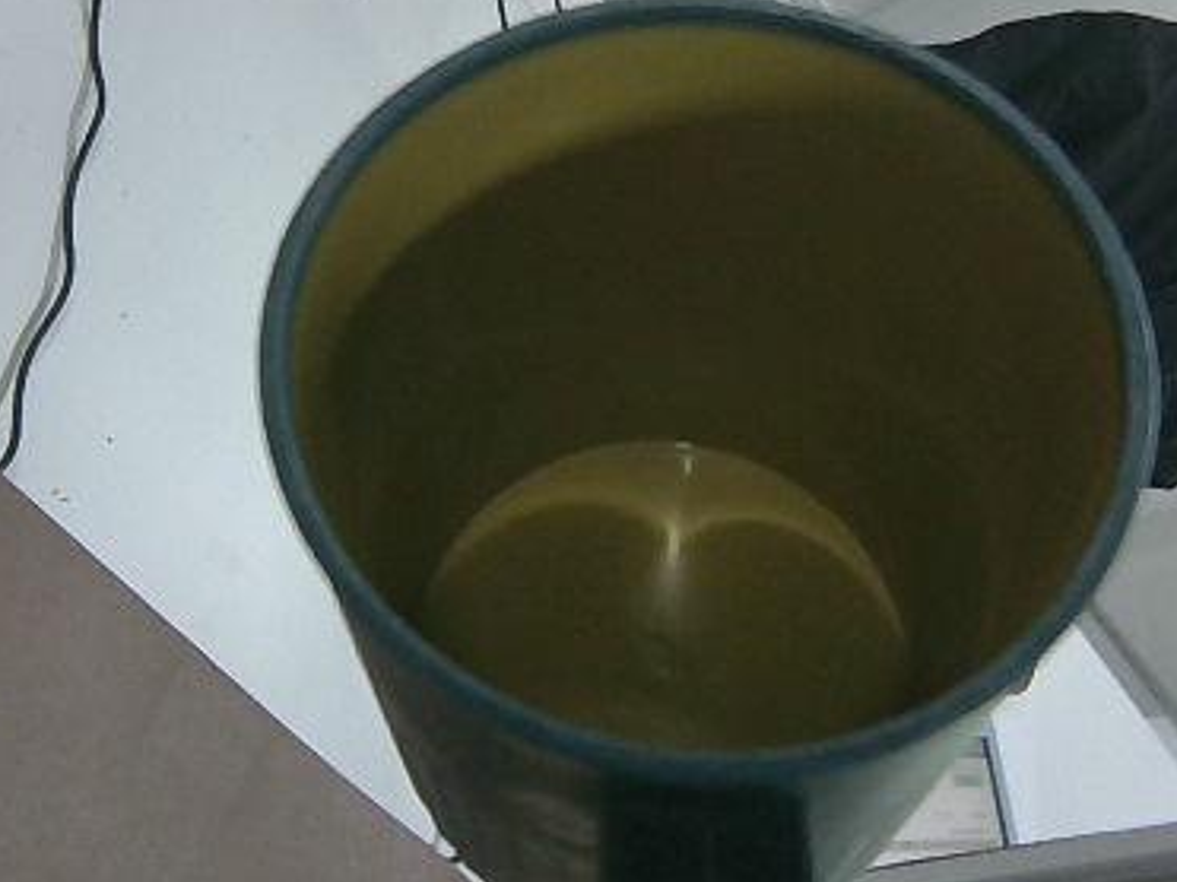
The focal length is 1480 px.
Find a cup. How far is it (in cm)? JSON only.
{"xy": [712, 375], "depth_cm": 18.5}
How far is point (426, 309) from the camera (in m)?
0.161
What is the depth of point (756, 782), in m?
0.105
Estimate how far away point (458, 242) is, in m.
0.157
